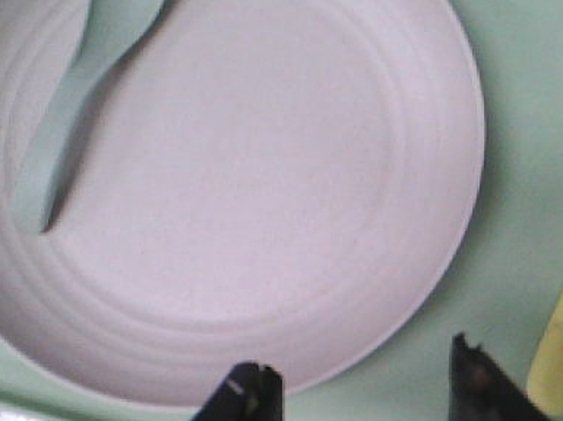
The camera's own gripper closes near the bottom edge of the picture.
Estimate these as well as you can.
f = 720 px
So is the plate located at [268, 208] left of the fingers, or right of them? left
By how much should the gripper move forward to bring its tips level with the plate? Roughly is fine. 7 inches
